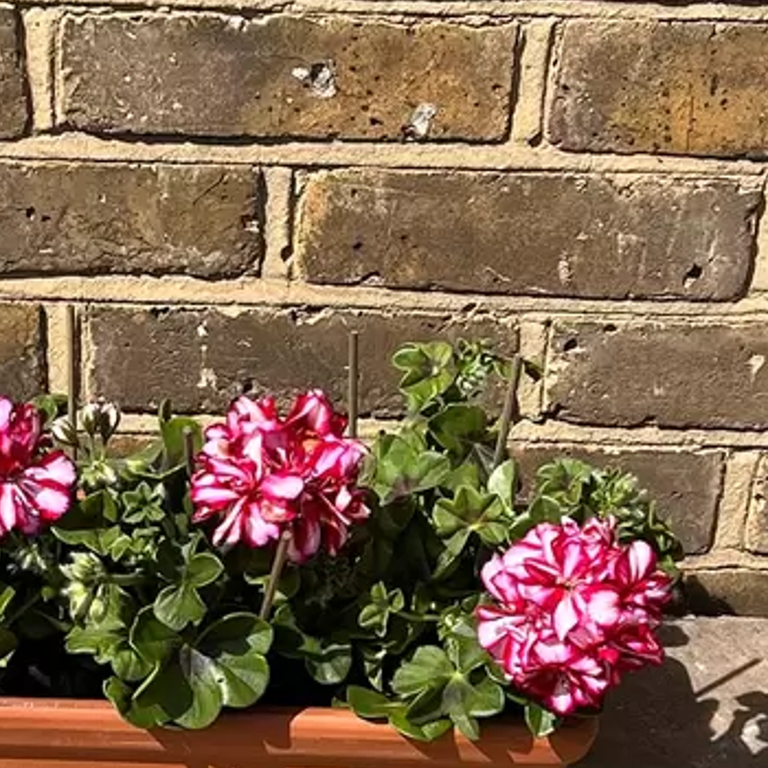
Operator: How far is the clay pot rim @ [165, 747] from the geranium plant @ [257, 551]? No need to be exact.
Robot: approx 0.1 m
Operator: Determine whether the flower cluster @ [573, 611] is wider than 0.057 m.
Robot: yes
